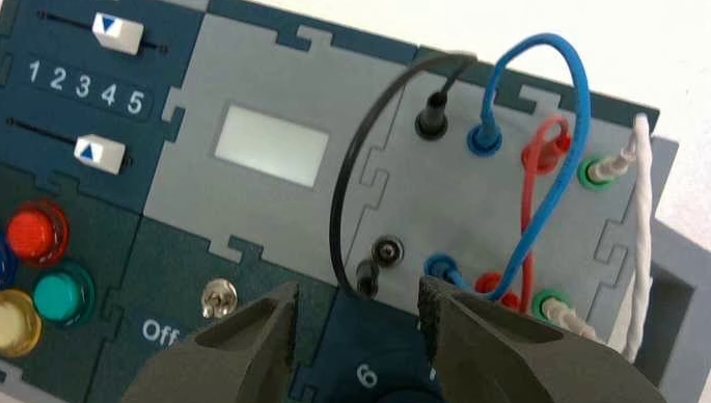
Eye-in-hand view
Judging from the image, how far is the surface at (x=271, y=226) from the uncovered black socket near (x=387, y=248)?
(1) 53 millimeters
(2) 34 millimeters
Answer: 1
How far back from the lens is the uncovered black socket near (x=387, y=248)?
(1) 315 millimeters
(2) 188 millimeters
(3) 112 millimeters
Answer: 2
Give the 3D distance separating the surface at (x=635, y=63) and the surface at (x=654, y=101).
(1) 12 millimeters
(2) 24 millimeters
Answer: 2
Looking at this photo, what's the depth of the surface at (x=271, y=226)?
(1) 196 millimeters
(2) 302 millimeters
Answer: 1
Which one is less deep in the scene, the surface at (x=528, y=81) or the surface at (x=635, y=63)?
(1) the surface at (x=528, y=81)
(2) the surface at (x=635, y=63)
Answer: 1
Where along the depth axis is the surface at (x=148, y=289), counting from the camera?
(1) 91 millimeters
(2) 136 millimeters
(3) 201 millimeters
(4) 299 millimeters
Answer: 3
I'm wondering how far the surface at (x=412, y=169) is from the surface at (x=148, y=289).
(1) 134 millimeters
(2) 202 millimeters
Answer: 1
